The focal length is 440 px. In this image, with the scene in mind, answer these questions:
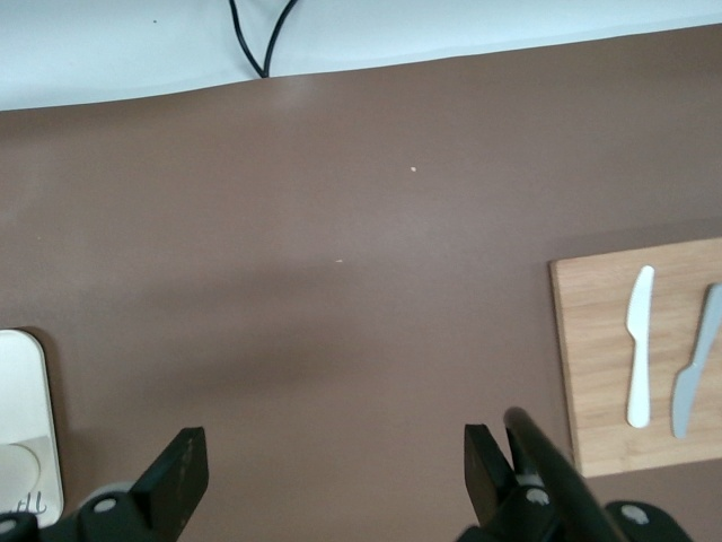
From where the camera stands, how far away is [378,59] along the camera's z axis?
0.467m

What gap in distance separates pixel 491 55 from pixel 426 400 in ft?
1.243

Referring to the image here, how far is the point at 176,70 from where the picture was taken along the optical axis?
0.461 meters

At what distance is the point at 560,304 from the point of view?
1.532 feet

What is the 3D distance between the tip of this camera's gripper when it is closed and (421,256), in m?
0.324

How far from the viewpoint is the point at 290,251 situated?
1.531 ft

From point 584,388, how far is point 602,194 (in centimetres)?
21.2

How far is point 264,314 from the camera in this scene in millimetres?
467

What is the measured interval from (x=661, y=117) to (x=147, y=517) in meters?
0.577

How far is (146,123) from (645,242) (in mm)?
557

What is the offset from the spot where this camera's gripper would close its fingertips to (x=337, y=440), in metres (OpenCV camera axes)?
(-0.017, 0.122, 0.308)

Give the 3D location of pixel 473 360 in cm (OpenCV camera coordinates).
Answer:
(11.9, 9.5, 47.3)

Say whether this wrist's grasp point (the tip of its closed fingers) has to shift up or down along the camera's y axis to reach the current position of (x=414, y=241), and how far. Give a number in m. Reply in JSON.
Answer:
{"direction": "up", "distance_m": 0.094}

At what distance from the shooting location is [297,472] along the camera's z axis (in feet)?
1.545

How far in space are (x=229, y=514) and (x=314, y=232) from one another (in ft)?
1.047

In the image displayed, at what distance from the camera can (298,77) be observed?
1.522ft

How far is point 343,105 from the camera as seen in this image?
18.32 inches

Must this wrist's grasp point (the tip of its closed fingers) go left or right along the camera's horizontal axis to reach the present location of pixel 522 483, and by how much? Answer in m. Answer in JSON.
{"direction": "right", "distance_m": 0.052}

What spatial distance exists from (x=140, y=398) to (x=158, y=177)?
23.6 centimetres

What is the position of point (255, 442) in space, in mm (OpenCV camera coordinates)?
(-117, 183, 469)

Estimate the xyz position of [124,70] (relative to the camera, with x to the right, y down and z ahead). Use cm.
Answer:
(-25.4, -21.5, 46.0)

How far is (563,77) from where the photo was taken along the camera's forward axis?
1.543 feet
